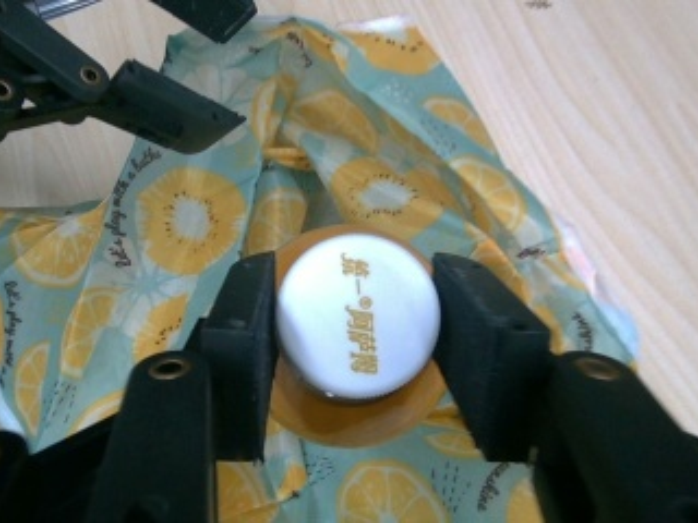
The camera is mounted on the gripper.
Is the white cap at (358, 317) nearer to the point the photo was taken from than point (142, 103)?
yep
Let me check the distance from point (644, 275) to the white cap at (358, 317). Report lengths in m. Leave out the unit.
0.231
Depth to point (90, 306), please. Report lengths in m. Leave out the unit.
0.171
Find the real distance, not the image one, between point (668, 264) and point (459, 62). Report lengths in m. Leave out the unit.
0.160
